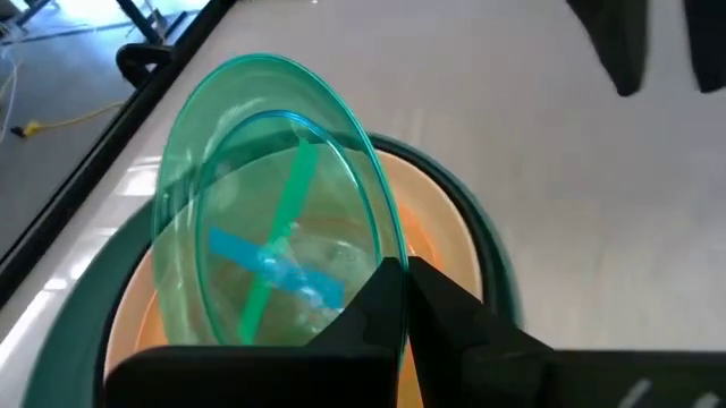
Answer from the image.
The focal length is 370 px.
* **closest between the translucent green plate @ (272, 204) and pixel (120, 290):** translucent green plate @ (272, 204)
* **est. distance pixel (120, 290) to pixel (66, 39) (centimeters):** 412.5
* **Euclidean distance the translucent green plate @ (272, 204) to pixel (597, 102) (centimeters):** 23.3
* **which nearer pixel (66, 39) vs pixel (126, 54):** pixel (126, 54)
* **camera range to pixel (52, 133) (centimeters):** 228.8
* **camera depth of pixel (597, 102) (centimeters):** 25.2
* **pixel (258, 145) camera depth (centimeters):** 15.6
